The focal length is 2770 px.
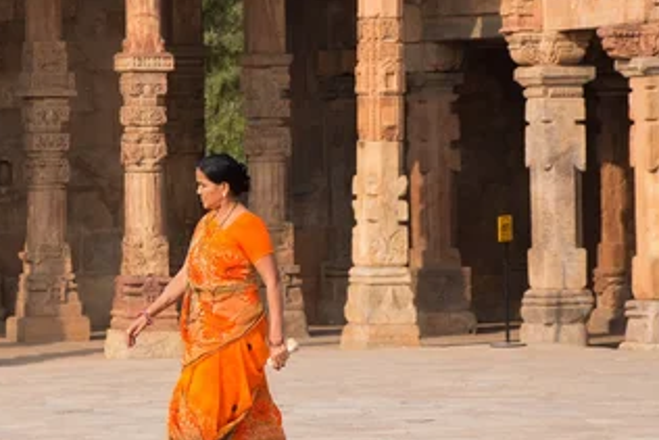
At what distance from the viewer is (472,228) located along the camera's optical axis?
3023 cm

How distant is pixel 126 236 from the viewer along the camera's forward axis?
24095 millimetres

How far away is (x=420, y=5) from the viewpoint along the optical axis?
27.1m

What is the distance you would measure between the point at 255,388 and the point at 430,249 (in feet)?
49.7

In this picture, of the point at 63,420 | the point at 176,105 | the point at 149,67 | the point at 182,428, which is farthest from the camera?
the point at 176,105

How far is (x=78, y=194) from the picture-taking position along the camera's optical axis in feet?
92.2

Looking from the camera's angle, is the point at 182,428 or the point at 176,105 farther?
the point at 176,105

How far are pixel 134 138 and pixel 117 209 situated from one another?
4199 mm

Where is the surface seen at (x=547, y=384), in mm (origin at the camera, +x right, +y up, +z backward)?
(1585, -1199, -20227)

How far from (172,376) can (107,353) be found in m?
2.21

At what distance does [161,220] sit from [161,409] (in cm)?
604

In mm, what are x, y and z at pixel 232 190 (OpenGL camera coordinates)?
(-441, 133, -12601)

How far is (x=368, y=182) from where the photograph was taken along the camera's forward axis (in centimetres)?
2467

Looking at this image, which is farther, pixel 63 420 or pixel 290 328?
pixel 290 328

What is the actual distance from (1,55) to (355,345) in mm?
5573

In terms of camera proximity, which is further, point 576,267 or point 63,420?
point 576,267

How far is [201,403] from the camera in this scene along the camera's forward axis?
12241 millimetres

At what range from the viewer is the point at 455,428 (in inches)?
655

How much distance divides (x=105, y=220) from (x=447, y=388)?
8999mm

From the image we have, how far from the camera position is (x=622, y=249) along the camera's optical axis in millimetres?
28290

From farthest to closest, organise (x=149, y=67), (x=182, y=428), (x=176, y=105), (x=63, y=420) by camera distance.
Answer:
(x=176, y=105), (x=149, y=67), (x=63, y=420), (x=182, y=428)

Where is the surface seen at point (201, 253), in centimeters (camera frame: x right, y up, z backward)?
(-58, -15, -1255)

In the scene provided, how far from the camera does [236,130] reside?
4509 cm
